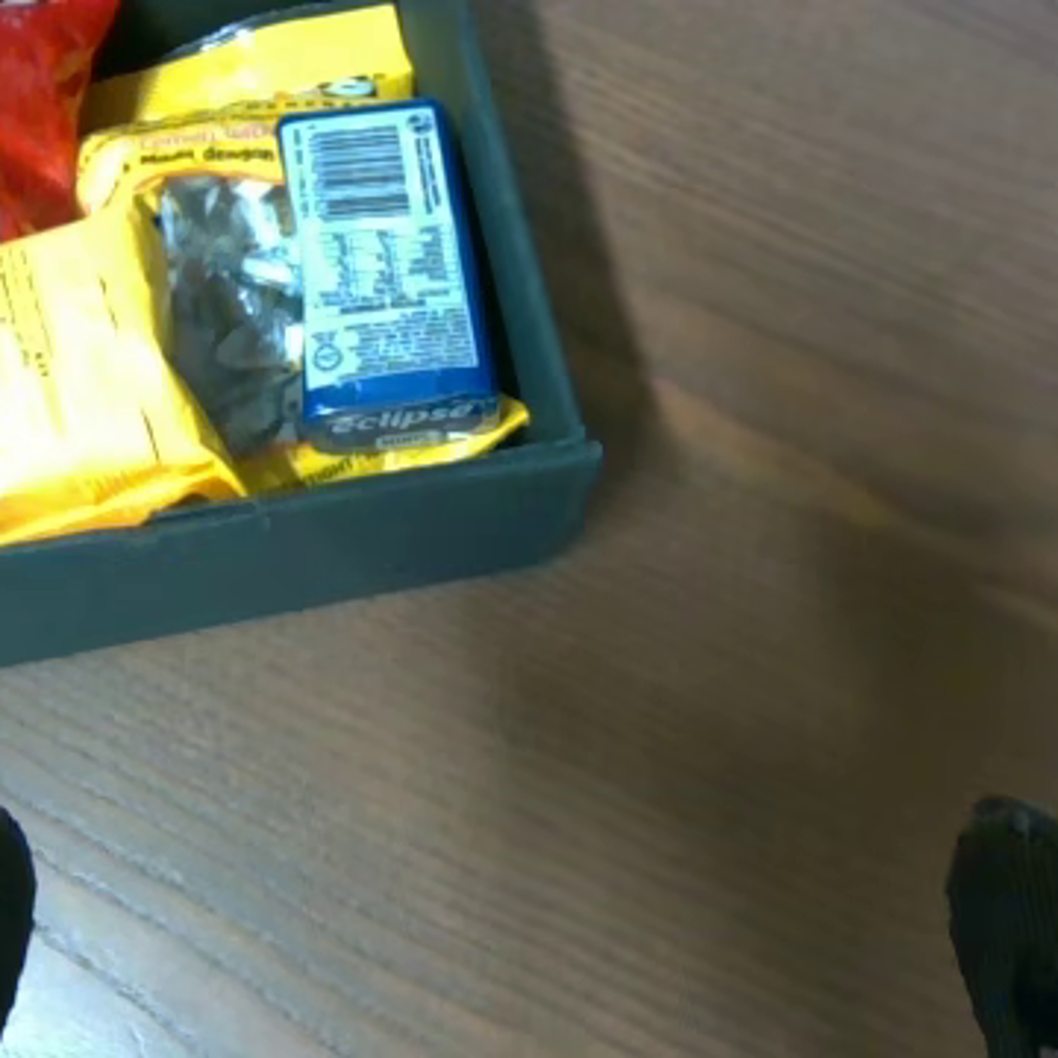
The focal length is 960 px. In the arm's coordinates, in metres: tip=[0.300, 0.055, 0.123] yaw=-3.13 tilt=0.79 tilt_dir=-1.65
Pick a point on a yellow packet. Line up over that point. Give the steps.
Yellow packet: at (30, 318)
Going straight down, the gripper lands at: (430, 878)
Offset right in the image ~ -0.080 m
Offset up in the image ~ 0.097 m
Image right, in the arm's axes = (cos(yaw), sin(yaw)) = (cos(-3.13), sin(-3.13)) = (-1.000, -0.012)
Image up, in the arm's axes = (-sin(yaw), cos(yaw)) = (0.012, -1.000)
Move = offset right * image right + offset up * image up = -0.080 * (-1.000, -0.012) + 0.097 * (0.012, -1.000) = (0.081, -0.096) m
Goal = tip + move = (0.300, 0.055) + (0.081, -0.096) = (0.381, -0.041) m
Length of the move = sqrt(0.081**2 + (-0.096)**2) = 0.126 m
Lined up before the move (within 0.02 m)? 0.126 >= 0.02, so no
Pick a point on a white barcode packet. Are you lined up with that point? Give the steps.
White barcode packet: at (395, 357)
Going straight down, the gripper lands at: (430, 878)
Offset right in the image ~ -0.012 m
Offset up in the image ~ 0.097 m
Image right, in the arm's axes = (cos(yaw), sin(yaw)) = (cos(-3.13), sin(-3.13)) = (-1.000, -0.012)
Image up, in the arm's axes = (-sin(yaw), cos(yaw)) = (0.012, -1.000)
Move = offset right * image right + offset up * image up = -0.012 * (-1.000, -0.012) + 0.097 * (0.012, -1.000) = (0.013, -0.097) m
Goal = tip + move = (0.300, 0.055) + (0.013, -0.097) = (0.313, -0.042) m
Length of the move = sqrt(0.013**2 + (-0.097)**2) = 0.098 m
Lined up (within 0.02 m)? 0.098 >= 0.02, so no
